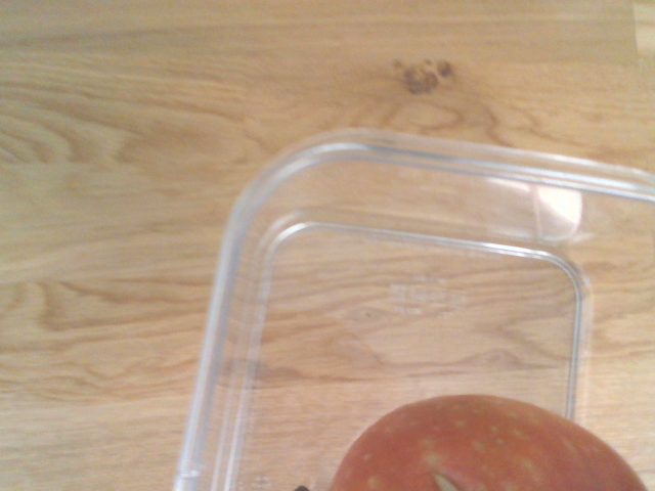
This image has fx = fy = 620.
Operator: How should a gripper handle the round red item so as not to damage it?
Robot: It should grip it gently around its sides, since squeezing too hard could bruise it.
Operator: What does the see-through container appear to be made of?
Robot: It appears to be made of clear plastic.
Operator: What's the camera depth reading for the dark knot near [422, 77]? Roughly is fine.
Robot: ~30 cm
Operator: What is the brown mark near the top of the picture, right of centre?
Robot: It is a dark knot in the wood grain.
